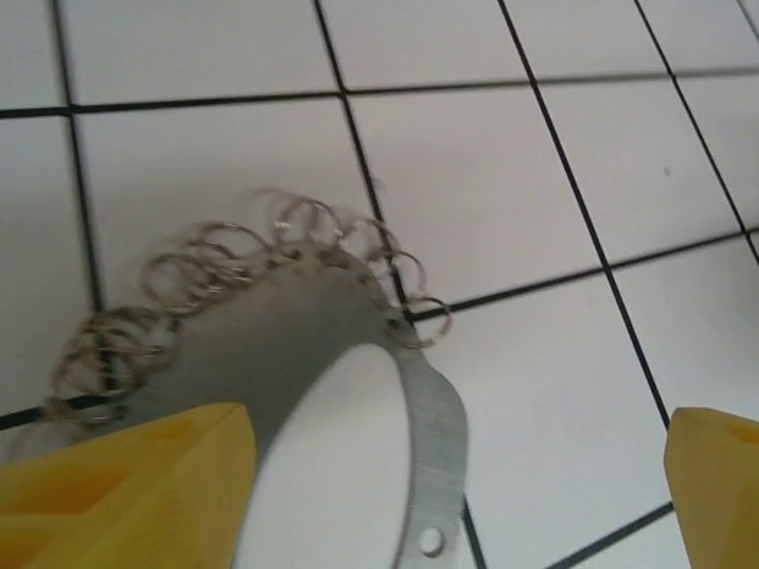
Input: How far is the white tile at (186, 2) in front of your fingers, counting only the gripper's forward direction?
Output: 17.8 cm
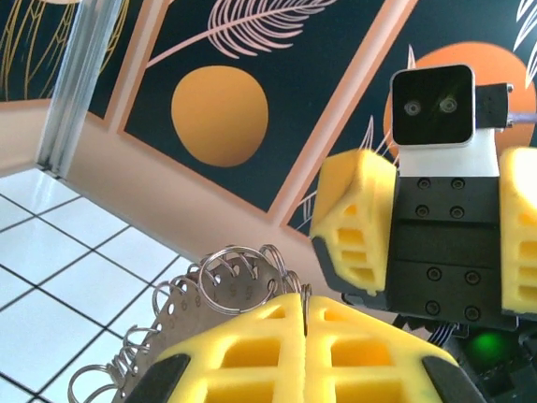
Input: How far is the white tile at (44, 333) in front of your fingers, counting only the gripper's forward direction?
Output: 22.1 cm
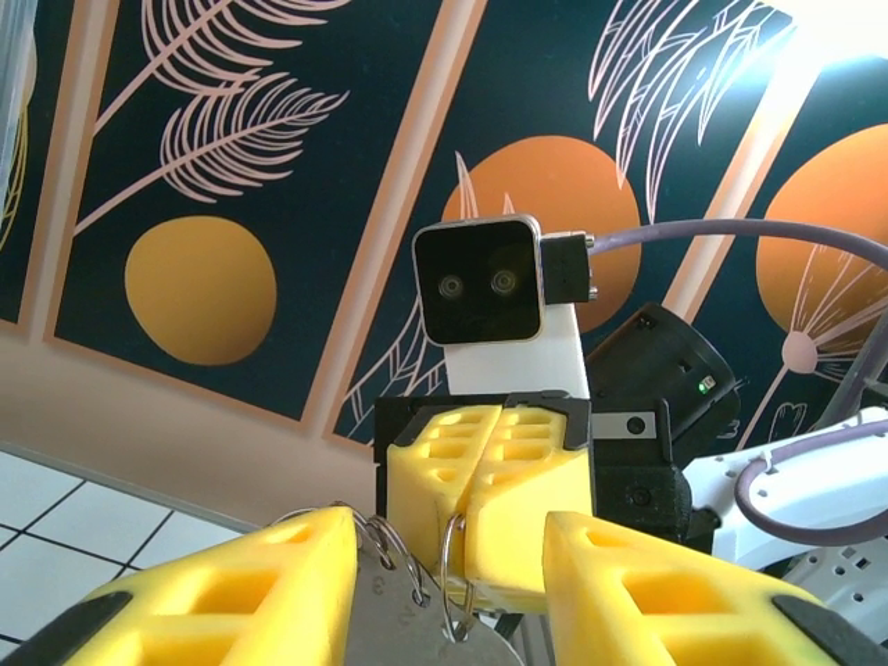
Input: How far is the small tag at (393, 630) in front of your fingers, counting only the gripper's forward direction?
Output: 1.5 cm
